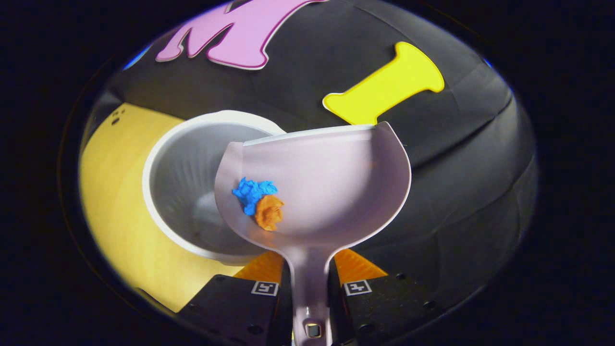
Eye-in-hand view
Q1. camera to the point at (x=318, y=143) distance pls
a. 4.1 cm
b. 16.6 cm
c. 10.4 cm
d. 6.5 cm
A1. b. 16.6 cm

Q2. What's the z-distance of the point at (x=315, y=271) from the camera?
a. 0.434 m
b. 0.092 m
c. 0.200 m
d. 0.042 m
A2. b. 0.092 m

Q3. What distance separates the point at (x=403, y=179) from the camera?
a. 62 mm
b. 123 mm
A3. b. 123 mm

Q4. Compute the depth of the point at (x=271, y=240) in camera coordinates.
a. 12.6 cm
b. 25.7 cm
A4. a. 12.6 cm

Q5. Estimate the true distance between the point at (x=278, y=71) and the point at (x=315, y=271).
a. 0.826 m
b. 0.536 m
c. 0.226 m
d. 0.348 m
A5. d. 0.348 m

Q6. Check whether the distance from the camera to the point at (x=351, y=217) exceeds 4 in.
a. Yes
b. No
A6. a. Yes

